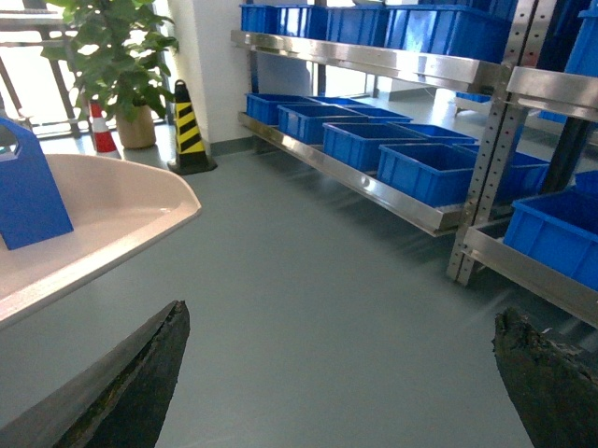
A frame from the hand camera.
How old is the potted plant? I can't tell the plant's age from a photo.
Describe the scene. A smooth grey floor stretches between a curved light-coloured surface on the left and metal shelving filled with blue bins on the right. A blue box sits on the curved surface, with a potted plant and two striped cones behind it. Two dark gripper fingers show at the bottom corners.
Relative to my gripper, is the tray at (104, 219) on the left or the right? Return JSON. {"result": "left"}
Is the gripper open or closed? It is open.
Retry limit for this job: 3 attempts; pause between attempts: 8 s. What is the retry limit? 3 attempts
